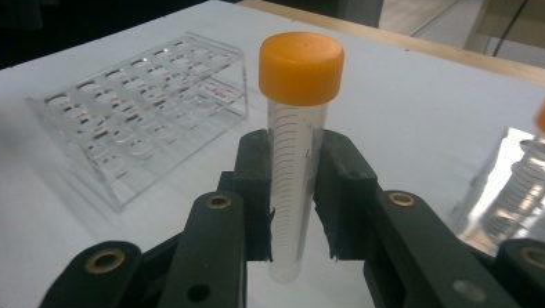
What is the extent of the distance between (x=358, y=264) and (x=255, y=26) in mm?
425

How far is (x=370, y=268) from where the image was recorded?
74mm

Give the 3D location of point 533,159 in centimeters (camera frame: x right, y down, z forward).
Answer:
(13.7, 0.3, 15.8)

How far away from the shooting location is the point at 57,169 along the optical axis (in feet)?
0.870

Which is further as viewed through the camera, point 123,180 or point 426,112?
point 426,112

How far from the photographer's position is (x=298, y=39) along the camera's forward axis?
0.067 metres

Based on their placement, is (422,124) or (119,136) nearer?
(119,136)

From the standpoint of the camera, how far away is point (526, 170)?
15.4cm

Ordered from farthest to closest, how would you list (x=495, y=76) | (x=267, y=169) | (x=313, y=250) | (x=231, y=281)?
(x=495, y=76) > (x=313, y=250) > (x=267, y=169) > (x=231, y=281)

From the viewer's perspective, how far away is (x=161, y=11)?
0.868m

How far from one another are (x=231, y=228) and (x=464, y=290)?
42 mm

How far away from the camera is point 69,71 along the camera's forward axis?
400 millimetres

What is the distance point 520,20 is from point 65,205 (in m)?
1.617

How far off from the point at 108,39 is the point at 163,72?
0.302 metres

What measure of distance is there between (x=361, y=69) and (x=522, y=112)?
17.7cm

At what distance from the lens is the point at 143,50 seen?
0.442 meters

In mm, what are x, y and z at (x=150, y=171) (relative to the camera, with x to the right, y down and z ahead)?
(-104, 15, 255)

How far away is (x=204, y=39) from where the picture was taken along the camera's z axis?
288 millimetres

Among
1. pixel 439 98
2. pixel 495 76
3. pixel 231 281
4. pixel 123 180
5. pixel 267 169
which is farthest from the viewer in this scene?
pixel 495 76

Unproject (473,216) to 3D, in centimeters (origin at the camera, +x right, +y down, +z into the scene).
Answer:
(9.1, 2.8, 13.6)

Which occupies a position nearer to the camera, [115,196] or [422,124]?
[115,196]

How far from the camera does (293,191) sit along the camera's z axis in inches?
3.33

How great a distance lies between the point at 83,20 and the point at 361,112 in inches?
27.14
